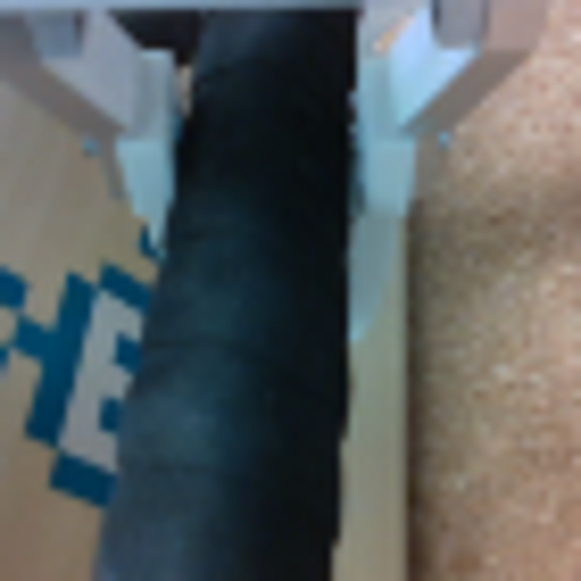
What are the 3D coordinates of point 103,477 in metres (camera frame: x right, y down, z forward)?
(-0.036, 0.036, 0.169)

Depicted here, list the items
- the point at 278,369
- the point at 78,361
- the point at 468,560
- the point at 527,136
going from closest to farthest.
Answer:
the point at 278,369 < the point at 78,361 < the point at 468,560 < the point at 527,136

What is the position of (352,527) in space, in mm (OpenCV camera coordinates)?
(17, 65, 240)

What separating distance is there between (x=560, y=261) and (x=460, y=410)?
56 mm

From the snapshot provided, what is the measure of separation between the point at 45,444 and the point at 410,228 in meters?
0.18

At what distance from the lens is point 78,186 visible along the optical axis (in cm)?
17.9

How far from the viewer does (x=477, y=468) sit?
0.830 ft

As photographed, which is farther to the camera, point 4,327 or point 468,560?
point 468,560

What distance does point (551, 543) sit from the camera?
0.23 metres

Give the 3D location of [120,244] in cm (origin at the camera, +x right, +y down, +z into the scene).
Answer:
(-3.6, -1.0, 18.4)

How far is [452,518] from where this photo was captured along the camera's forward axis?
0.25m

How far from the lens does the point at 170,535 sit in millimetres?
120

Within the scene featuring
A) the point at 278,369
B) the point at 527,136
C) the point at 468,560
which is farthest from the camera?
the point at 527,136

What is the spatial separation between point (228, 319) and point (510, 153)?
0.20 m

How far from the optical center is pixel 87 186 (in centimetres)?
18.1

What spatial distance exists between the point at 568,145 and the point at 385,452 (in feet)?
0.39

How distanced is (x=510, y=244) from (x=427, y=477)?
80 millimetres

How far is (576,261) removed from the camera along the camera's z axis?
0.870 ft

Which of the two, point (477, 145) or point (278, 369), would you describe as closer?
point (278, 369)

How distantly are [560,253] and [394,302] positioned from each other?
2.13 inches

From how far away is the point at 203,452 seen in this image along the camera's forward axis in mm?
123

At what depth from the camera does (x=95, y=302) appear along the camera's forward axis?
0.18 m

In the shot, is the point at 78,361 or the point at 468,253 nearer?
the point at 78,361
